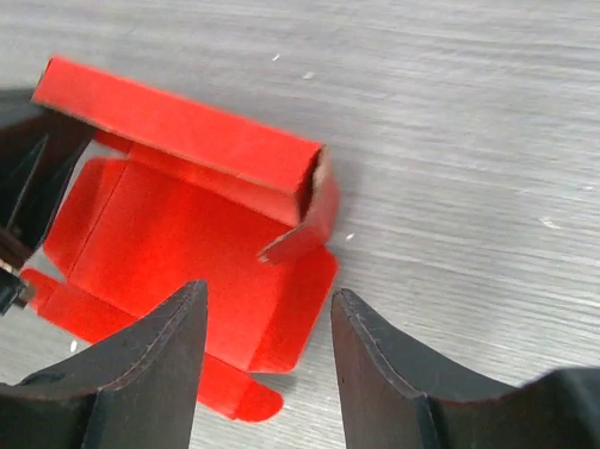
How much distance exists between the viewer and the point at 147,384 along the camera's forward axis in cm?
7.8

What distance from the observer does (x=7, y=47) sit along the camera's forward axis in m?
0.289

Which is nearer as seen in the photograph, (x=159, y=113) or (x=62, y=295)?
(x=159, y=113)

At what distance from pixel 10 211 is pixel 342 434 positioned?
0.611ft

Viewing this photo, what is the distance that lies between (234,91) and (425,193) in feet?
0.386

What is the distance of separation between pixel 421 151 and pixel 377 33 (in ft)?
0.221

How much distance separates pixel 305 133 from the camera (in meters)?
0.252

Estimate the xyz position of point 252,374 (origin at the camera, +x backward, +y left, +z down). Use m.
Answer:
(-0.245, 0.026, 0.080)

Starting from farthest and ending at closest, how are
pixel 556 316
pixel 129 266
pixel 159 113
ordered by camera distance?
pixel 129 266
pixel 556 316
pixel 159 113

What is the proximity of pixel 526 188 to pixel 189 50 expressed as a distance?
0.641 feet

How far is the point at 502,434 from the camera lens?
0.045m

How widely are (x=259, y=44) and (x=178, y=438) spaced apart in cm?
21.7

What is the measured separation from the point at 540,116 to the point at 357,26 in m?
0.103

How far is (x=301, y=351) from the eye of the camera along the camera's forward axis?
231 millimetres

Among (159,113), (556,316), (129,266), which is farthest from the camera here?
(129,266)

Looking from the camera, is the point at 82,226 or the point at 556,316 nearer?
the point at 556,316

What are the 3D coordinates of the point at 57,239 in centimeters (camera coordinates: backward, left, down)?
(-25.2, 13.5, 0.9)

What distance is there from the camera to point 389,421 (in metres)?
0.073

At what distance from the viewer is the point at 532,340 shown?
0.737 feet

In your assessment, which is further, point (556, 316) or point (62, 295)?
point (62, 295)

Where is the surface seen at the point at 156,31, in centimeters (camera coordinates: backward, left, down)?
(-27.2, 8.4, -11.3)

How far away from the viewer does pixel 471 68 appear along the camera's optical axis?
0.788ft

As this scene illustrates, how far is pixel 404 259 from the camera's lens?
23.8 centimetres
